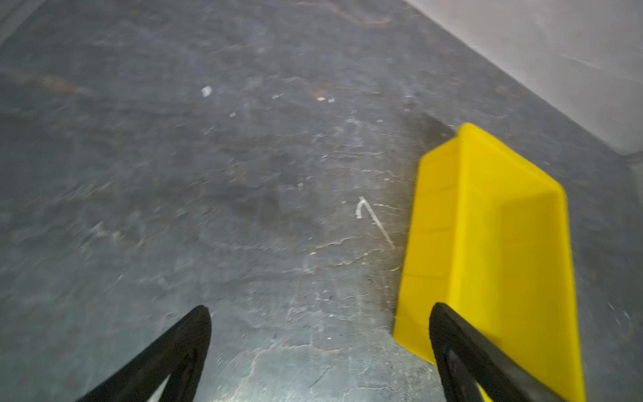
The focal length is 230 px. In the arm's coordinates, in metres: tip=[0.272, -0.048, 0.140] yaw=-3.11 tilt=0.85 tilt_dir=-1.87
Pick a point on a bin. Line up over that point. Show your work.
Bin: at (487, 261)
Going straight down, the gripper lands at: (269, 297)
Gap right in the image ≈ 0.305 m
Gap up in the image ≈ 0.034 m
Image right, in the arm's axes = (cos(yaw), sin(yaw)) = (cos(-3.11), sin(-3.11)) = (-1.000, -0.032)
Image up, in the arm's axes = (-sin(yaw), cos(yaw)) = (0.032, -1.000)
Move = gap right × image right + gap up × image up = 0.305 × (-1.000, -0.032) + 0.034 × (0.032, -1.000) = (-0.304, -0.044) m
New position = tip + move = (0.272, -0.048) + (-0.304, -0.044) = (-0.032, -0.092) m
Length of the move = √((-0.304)² + (-0.044)²) = 0.307 m
Lined up already (within 0.02 m)? 0.307 ≥ 0.02, so no
